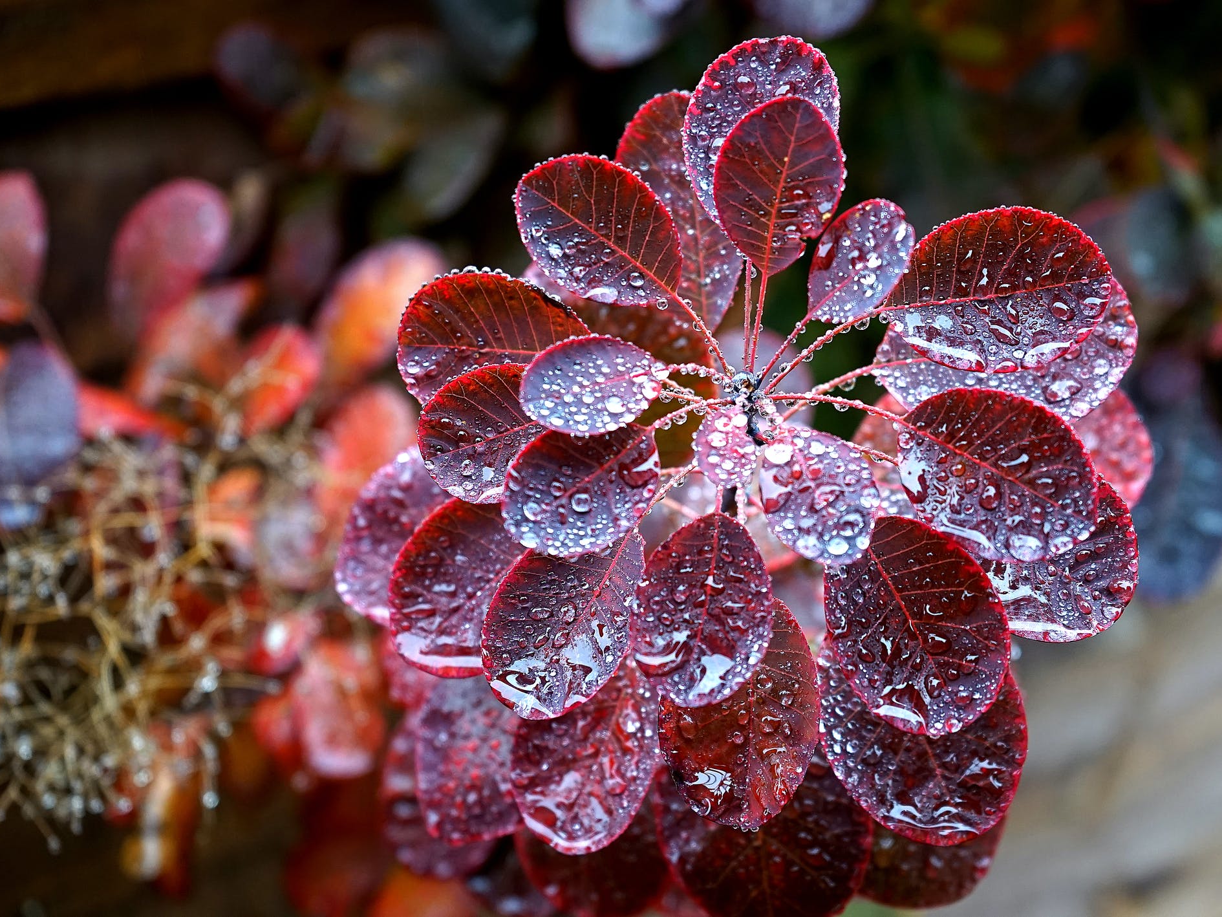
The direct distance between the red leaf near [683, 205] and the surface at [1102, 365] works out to 9 cm.
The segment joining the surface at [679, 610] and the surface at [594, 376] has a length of 4 cm.
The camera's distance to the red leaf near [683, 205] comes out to 25 cm.
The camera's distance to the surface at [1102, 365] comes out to 23 cm.
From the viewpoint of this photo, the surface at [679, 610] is 22 cm away.
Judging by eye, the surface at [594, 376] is 22 cm from the camera.
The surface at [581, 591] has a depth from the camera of 22 cm.
